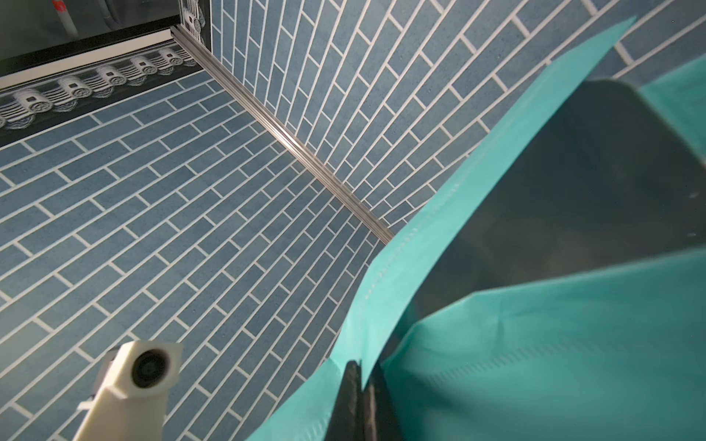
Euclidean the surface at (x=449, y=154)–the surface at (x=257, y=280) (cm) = 55.2
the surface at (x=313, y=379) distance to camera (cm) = 10.6
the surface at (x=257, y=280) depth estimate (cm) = 63.8
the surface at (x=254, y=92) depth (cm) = 77.4
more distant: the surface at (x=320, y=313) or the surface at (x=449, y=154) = surface at (x=320, y=313)
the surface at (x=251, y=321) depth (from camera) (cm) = 60.0
